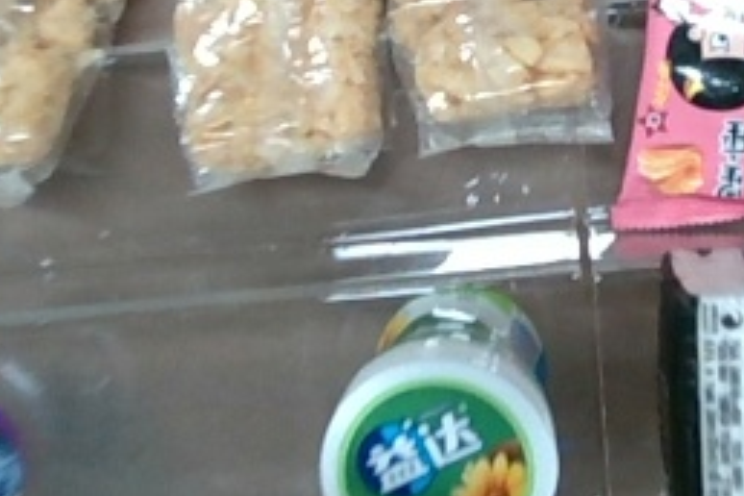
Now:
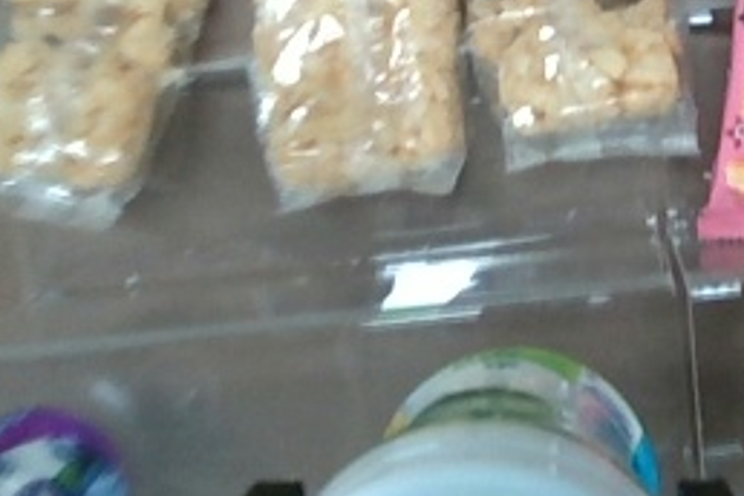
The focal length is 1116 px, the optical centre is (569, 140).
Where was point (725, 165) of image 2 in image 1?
[637, 153]
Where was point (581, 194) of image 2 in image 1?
[501, 185]
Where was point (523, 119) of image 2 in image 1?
[437, 104]
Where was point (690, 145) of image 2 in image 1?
[604, 134]
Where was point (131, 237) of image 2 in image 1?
[46, 220]
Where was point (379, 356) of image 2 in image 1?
[287, 337]
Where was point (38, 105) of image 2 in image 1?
out of view
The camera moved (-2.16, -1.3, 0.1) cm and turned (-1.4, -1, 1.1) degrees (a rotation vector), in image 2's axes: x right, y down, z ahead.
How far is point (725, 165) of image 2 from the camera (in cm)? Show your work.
Match in image 1: (637, 153)
Lens distortion: small
With the camera's turn undone = (637, 153) rotated by (1.4, 1, -1.1) degrees = (657, 124)
Disparity in x = 657 - 725 = -68 px
Pixels from centre = 657 - 569 = 88 px
Depth = (focal length * move right - pixels from centre * move ahead) / disparity = (1116 * (-2.16) - 88 * 0.1) / (-68) = (-2410.56 - 8.8) / (-68) = -2419.36 / (-68) = 35.6 cm
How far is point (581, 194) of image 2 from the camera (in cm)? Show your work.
Match in image 1: (501, 185)
Lens distortion: small
With the camera's turn undone = (501, 185) rotated by (1.4, 1, -1.1) degrees = (521, 159)
Disparity in x = 521 - 581 = -60 px
Pixels from centre = 521 - 569 = -48 px
Depth = (focal length * move right - pixels from centre * move ahead) / disparity = (1116 * (-2.16) - (-48) * 0.1) / (-60) = (-2410.56 - (-4.8)) / (-60) = -2405.76 / (-60) = 40.1 cm
